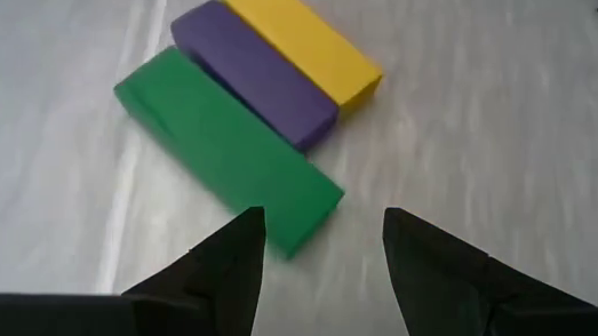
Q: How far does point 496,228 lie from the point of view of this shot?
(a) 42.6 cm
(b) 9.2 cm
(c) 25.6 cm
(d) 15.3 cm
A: (d)
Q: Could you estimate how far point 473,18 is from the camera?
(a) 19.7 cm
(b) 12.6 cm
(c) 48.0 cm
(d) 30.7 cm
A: (a)
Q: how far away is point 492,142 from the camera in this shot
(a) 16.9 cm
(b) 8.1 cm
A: (a)
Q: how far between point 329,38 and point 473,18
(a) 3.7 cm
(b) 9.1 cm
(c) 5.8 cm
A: (b)
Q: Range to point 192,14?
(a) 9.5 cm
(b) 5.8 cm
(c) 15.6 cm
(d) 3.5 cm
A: (c)
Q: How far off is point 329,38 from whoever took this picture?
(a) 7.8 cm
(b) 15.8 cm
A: (b)
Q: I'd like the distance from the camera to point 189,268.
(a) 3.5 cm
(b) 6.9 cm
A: (b)
